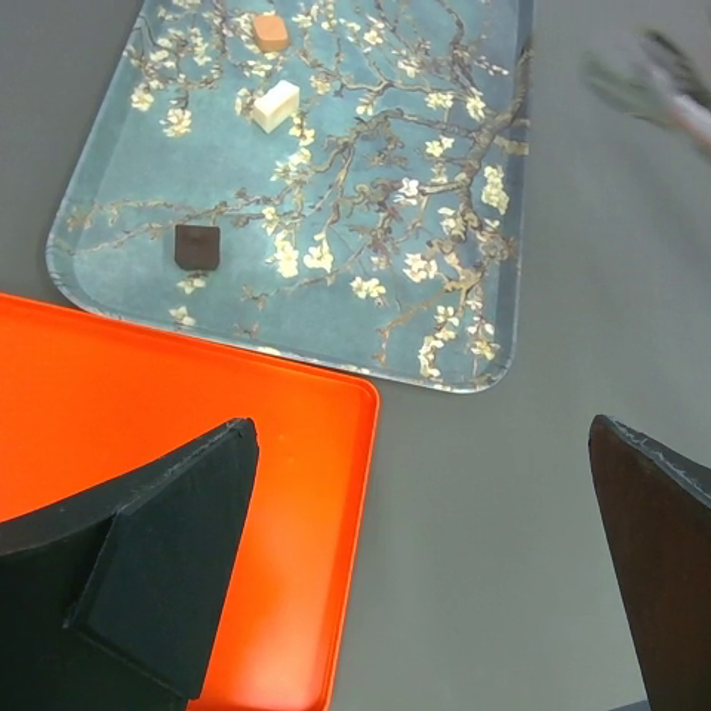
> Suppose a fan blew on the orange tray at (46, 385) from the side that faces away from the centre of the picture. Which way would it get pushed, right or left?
Right
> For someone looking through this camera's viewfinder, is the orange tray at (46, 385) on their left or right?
Left
